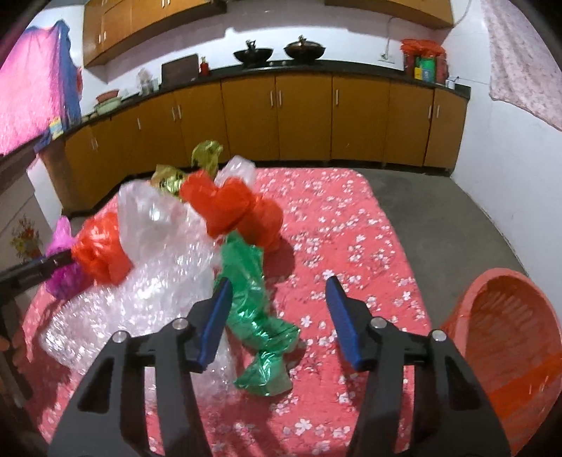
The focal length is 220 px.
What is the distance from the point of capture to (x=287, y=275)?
21.0cm

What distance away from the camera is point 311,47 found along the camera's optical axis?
1.146 meters

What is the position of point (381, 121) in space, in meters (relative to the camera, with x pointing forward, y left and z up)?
(1.300, -0.733, 0.782)

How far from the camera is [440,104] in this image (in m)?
1.093

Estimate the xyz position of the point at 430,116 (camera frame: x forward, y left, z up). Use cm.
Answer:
(118.7, -115.3, 86.3)

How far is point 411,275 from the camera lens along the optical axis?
0.642 ft

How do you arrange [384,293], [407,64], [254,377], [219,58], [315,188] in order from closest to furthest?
[254,377], [384,293], [315,188], [407,64], [219,58]

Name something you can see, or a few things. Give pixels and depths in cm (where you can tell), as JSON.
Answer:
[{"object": "orange basket", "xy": [509, 351]}, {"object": "green bag", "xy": [253, 291], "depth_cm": 13.3}]

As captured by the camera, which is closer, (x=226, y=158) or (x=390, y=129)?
(x=390, y=129)

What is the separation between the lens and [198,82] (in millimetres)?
1209

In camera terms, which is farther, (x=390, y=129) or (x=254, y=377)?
(x=390, y=129)

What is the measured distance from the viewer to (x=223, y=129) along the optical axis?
145.0cm

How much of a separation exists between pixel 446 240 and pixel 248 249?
1.194 metres

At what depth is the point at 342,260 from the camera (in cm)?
22.0

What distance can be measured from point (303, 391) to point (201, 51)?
93.10 inches

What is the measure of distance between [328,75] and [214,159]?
1.319 meters

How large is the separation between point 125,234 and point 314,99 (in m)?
1.489

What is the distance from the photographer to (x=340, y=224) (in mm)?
265
